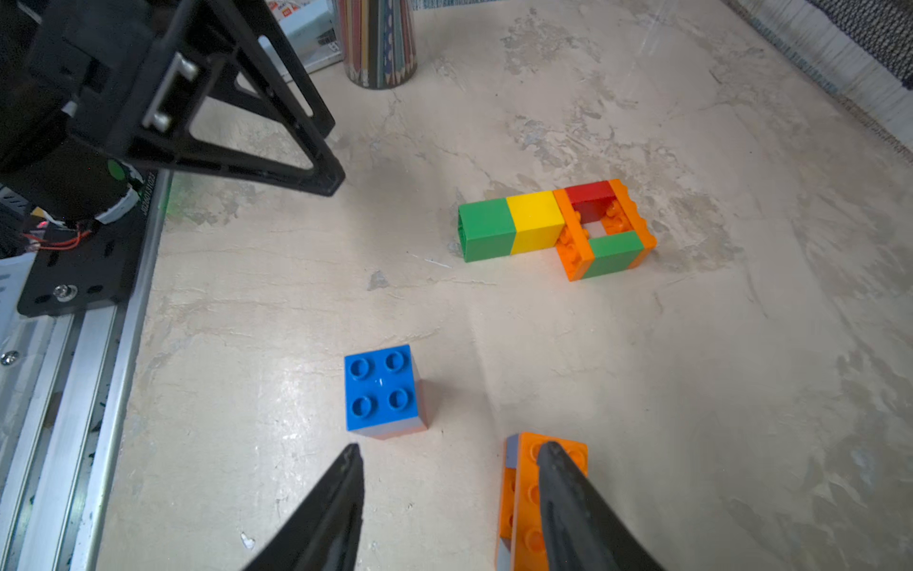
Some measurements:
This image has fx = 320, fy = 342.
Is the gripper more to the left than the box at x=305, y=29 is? Nope
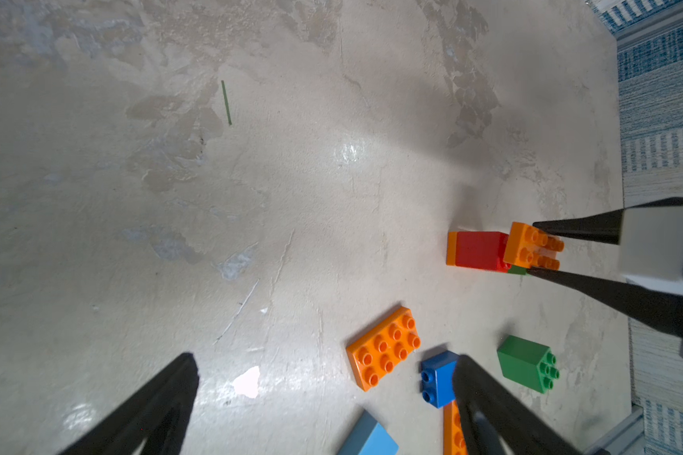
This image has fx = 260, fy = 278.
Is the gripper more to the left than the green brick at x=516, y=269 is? Yep
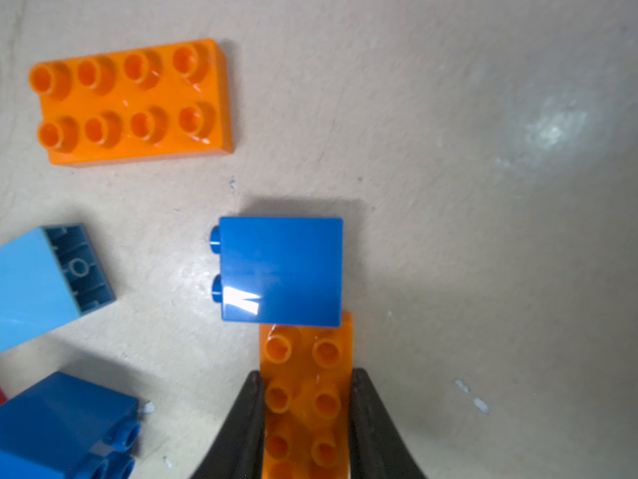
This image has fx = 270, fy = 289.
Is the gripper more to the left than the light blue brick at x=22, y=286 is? Nope
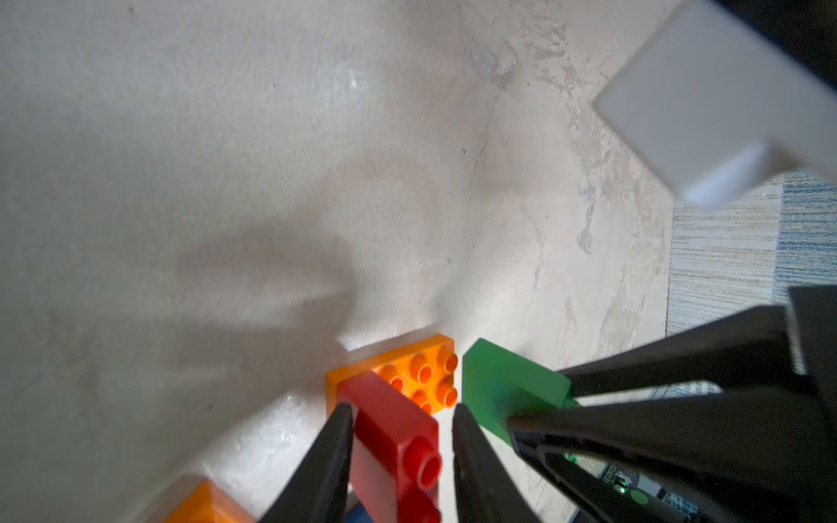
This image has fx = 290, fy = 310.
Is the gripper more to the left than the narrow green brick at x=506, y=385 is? Yep
